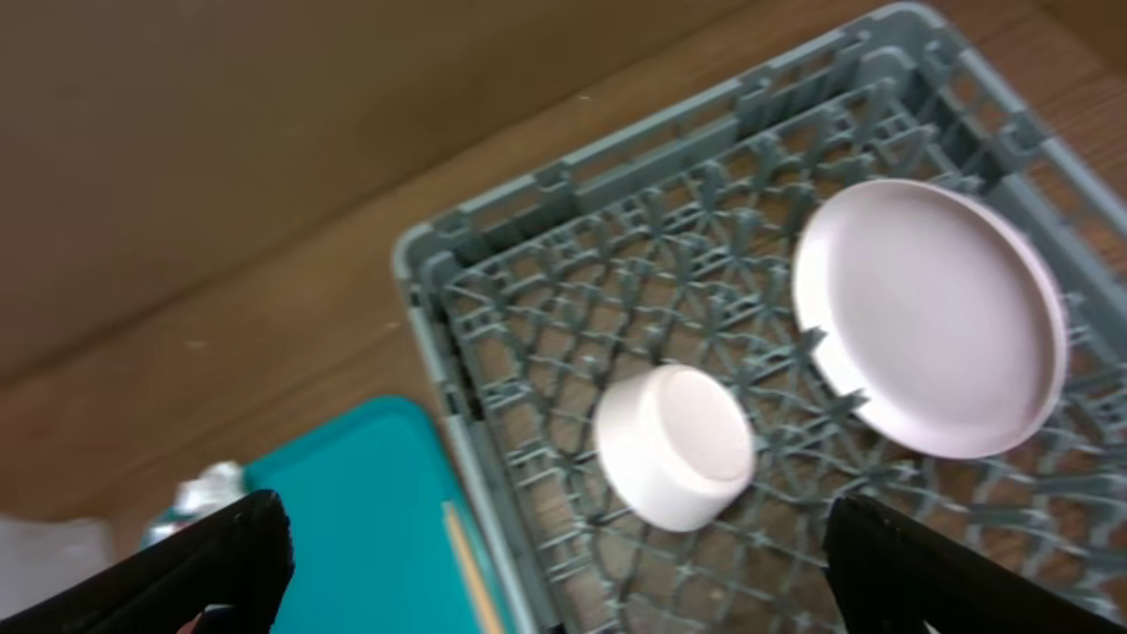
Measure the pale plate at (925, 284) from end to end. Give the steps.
True span ≈ 17.8 cm
Edge pixels: (822, 208), (1040, 426)
Span in pixels = √((1040 - 822)² + (426 - 208)²) = 308 px
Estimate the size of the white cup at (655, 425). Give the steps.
True span ≈ 11.0 cm
Edge pixels: (614, 384), (731, 501)
Span in pixels = √((731 - 614)² + (501 - 384)²) = 165 px
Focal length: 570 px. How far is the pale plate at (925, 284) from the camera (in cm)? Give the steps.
Distance from the camera = focal length · true span / span in pixels = 570 · 17.8 / 308 = 32.9 cm
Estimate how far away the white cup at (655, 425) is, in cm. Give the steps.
Distance from the camera = focal length · true span / span in pixels = 570 · 11.0 / 165 = 38.0 cm
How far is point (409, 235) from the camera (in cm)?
48.5
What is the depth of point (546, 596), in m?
0.423
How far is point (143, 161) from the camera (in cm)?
48.1
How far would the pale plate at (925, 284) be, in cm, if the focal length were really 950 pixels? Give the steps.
Distance from the camera = focal length · true span / span in pixels = 950 · 17.8 / 308 = 54.9 cm
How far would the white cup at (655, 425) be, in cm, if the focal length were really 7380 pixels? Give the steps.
Distance from the camera = focal length · true span / span in pixels = 7380 · 11.0 / 165 = 492.0 cm
